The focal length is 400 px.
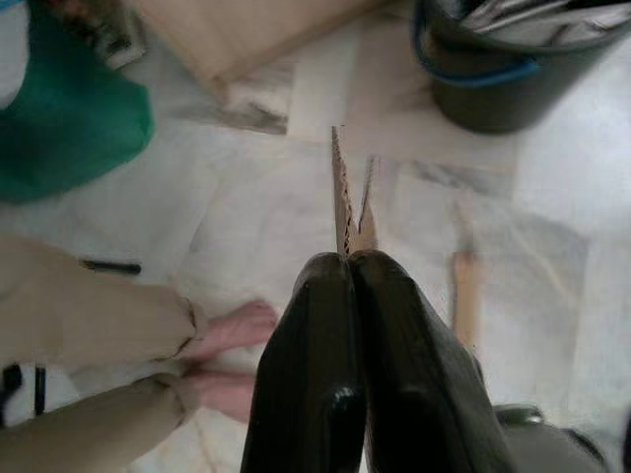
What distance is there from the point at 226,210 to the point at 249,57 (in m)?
0.299

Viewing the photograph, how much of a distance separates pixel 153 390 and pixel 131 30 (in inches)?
30.20

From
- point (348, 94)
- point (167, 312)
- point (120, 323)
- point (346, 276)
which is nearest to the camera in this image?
point (346, 276)

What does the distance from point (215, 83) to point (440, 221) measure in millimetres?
512

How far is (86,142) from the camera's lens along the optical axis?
0.808 metres

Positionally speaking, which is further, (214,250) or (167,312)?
(214,250)

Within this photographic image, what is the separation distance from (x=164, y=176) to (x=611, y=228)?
33.02 inches

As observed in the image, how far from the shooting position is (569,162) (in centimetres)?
66.2

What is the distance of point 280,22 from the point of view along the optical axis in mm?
713

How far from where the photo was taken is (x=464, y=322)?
0.647 metres

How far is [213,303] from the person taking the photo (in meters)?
0.777

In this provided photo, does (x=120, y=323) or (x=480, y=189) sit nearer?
(x=120, y=323)

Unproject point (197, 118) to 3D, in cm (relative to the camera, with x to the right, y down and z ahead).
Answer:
(-26.6, -24.9, 86.7)

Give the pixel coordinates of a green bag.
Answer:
[69,117]

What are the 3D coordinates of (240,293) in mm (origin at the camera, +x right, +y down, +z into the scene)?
(-153, 113, 765)

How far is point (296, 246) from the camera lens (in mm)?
750

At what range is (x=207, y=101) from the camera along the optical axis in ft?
2.846

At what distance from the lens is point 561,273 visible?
631mm
